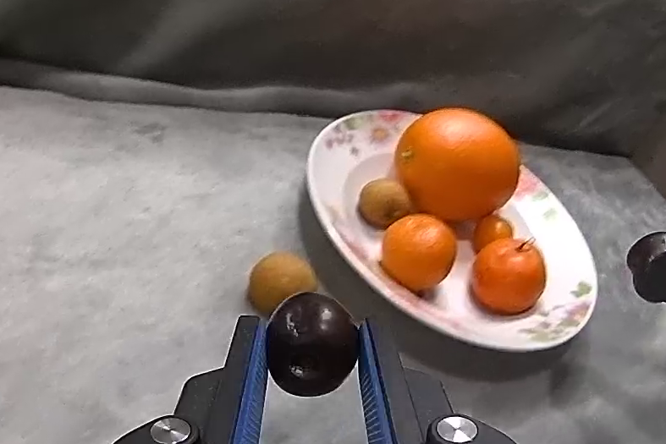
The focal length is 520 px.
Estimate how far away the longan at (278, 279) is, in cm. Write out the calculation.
Actual span ≈ 3.0 cm
Endpoints: (247, 296), (308, 264)
Span in the image = √((308 - 247)² + (296 - 264)²) = 69 px
Depth = focal length × actual span / span in the image = 520 × 3.0 / 69 = 22.6 cm
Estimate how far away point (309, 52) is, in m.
0.34
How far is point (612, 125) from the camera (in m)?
0.47
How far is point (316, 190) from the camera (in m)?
0.25
